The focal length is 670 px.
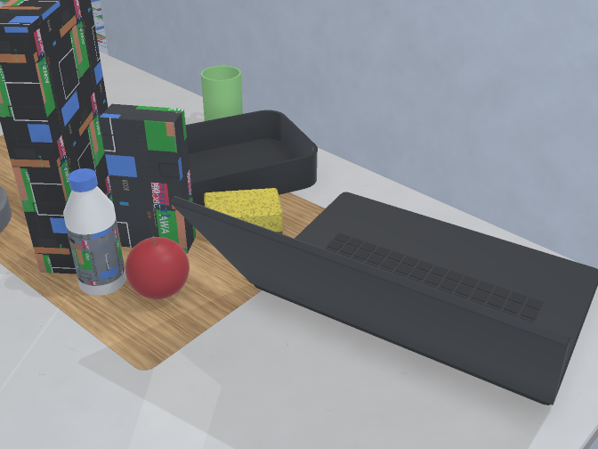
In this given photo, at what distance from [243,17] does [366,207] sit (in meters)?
0.718

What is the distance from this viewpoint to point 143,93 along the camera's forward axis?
1297mm

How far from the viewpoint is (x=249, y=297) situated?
31.42 inches

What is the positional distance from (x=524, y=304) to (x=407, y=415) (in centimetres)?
21.5

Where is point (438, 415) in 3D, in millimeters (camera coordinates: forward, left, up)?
(659, -135, -186)

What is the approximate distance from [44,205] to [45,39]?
0.190 m

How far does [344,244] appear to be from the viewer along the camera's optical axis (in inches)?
34.21

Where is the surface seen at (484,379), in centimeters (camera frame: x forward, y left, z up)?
(69.3, -18.9, -15.8)

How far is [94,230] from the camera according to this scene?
74.7 centimetres

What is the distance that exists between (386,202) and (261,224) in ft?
0.656

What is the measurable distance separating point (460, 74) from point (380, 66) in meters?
0.171

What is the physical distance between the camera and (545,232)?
45.97 inches

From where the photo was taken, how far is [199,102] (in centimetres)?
126.0

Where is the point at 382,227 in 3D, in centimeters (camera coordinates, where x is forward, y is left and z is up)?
(90.2, -11.1, -0.4)

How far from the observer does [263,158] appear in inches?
42.38

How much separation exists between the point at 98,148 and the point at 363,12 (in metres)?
0.605

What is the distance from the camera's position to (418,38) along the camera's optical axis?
118.3 cm

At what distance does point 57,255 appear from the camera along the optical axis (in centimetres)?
81.5
